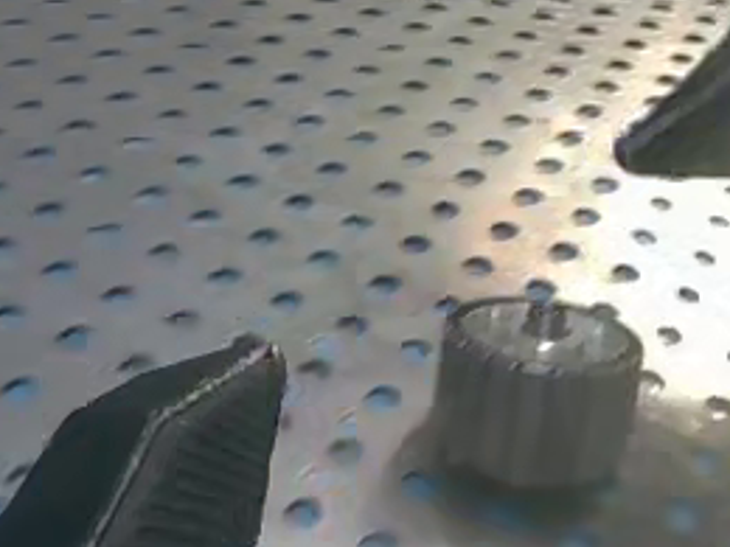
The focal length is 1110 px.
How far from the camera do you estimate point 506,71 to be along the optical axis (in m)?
0.31

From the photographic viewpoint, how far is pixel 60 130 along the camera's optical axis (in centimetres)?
27.6

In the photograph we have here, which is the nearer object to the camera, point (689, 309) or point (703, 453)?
point (703, 453)

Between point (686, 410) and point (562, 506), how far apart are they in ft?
0.12

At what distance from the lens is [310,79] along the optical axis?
298 millimetres

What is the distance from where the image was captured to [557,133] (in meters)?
0.28

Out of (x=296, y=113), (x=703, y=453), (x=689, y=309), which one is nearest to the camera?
(x=703, y=453)

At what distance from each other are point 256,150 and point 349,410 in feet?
0.29

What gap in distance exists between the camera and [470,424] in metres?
0.19

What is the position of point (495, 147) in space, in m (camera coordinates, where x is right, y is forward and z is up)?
(0.034, 0.281, 0.032)

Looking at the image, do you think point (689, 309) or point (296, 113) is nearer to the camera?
point (689, 309)

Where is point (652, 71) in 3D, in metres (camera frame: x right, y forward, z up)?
(0.084, 0.312, 0.059)

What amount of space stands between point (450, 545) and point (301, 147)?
121 millimetres

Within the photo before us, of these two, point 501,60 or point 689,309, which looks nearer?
point 689,309

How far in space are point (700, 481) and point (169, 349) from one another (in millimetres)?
105

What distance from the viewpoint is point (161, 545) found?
77mm

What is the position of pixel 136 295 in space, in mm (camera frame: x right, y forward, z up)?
(-45, 234, -5)

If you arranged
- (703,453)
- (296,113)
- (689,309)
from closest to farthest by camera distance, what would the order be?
(703,453)
(689,309)
(296,113)

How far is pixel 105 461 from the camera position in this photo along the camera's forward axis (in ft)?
0.26

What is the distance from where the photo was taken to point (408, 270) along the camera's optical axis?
9.51 inches

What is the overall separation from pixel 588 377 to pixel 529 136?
11.7 cm

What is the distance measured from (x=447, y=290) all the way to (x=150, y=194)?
74mm

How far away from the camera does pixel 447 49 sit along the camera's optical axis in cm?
31.4
